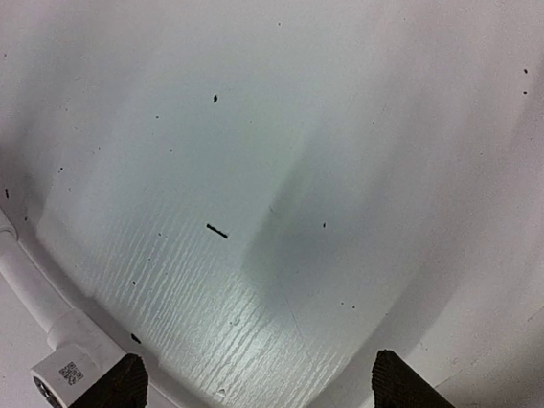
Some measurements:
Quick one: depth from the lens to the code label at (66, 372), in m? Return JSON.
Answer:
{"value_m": 0.133}
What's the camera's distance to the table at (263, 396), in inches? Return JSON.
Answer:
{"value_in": 6.7}
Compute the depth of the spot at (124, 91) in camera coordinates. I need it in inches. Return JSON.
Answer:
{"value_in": 7.7}
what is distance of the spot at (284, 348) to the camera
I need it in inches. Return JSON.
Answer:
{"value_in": 6.7}
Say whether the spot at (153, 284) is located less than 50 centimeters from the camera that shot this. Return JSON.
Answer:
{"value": true}
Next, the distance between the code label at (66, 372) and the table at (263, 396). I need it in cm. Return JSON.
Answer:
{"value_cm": 11.2}
